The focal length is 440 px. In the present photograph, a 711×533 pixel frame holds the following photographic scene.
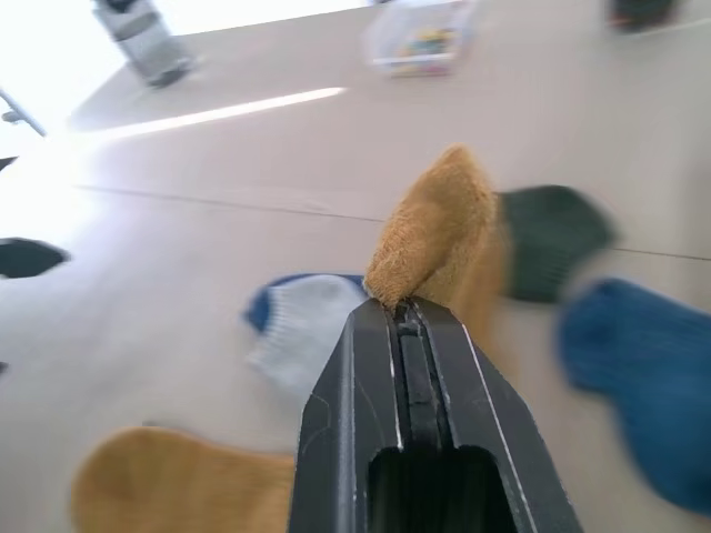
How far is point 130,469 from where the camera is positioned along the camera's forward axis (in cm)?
28.0

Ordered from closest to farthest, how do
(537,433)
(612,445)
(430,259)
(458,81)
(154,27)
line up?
(537,433)
(430,259)
(612,445)
(458,81)
(154,27)

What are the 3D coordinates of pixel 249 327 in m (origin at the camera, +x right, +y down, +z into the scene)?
(-0.076, 0.046, 0.334)

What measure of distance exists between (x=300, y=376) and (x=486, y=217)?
8.14 inches

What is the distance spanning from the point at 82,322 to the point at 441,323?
419 millimetres

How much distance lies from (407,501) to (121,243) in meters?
0.473

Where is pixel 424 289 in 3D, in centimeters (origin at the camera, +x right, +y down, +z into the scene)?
(1.7, 0.5, 9.9)

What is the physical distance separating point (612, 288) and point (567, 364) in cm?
5.2

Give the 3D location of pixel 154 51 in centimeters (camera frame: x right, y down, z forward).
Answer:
(-29.9, -33.1, 66.7)

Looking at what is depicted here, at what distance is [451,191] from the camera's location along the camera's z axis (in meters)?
0.105

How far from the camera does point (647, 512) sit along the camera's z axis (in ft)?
0.642

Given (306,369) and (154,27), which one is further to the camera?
(154,27)

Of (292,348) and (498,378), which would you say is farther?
(292,348)

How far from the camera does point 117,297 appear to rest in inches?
16.06

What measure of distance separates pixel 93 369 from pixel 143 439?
10.9 cm

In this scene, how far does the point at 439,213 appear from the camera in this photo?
103 millimetres

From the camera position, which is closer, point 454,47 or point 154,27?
point 454,47

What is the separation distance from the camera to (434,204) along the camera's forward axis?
0.105 m

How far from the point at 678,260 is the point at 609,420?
0.109 meters

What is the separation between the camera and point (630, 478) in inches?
8.07

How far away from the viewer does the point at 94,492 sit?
26.7cm

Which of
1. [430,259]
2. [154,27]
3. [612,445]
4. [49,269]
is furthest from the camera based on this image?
[154,27]

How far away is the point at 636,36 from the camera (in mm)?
389
